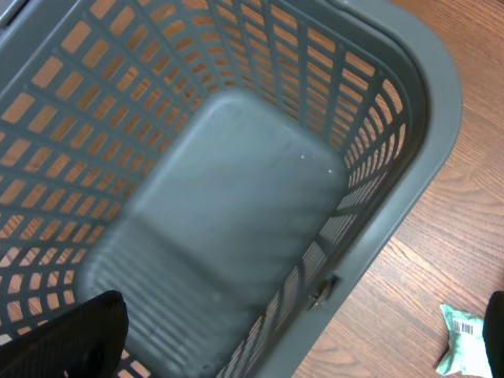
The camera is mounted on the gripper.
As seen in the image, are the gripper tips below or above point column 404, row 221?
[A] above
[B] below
[B]
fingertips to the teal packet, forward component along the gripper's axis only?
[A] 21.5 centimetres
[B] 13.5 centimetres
[A]
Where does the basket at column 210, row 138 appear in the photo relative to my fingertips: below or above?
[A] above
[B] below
[A]
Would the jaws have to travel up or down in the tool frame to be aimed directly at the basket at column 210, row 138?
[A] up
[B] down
[B]
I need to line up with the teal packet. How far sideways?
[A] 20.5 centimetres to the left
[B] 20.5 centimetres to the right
[B]
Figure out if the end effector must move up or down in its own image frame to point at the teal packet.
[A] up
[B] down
[B]
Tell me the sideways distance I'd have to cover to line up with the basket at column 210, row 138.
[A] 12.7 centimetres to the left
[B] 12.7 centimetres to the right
[A]
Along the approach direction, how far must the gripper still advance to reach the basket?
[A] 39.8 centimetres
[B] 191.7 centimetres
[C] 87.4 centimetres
[A]
